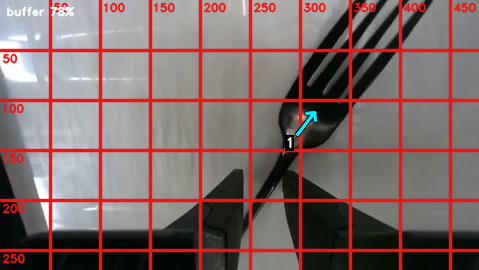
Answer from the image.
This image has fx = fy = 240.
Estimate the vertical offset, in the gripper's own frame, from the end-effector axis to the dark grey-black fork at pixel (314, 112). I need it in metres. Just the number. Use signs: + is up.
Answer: 0.031
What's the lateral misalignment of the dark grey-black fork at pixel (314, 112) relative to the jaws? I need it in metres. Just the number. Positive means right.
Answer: 0.019
